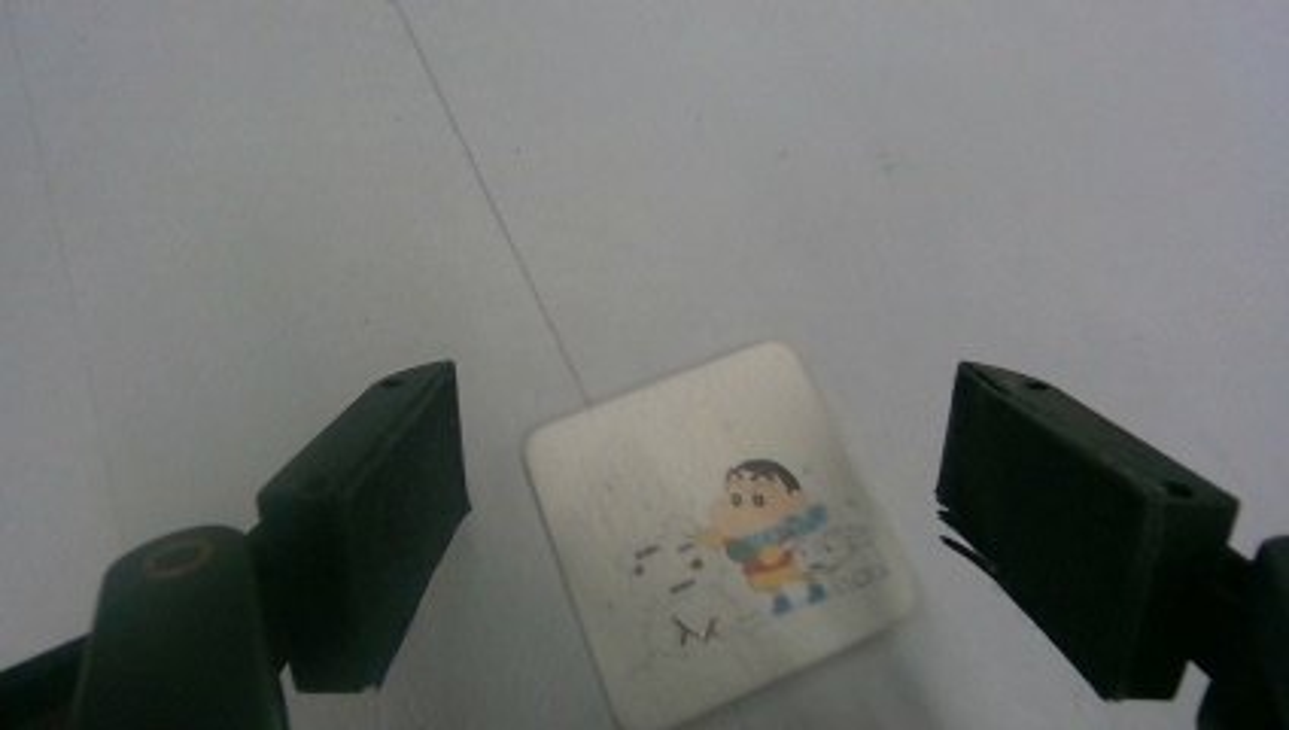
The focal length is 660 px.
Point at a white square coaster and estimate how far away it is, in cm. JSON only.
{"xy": [737, 570], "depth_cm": 11.9}
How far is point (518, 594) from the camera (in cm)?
12.4
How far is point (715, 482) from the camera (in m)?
0.124
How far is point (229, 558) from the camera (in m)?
0.061
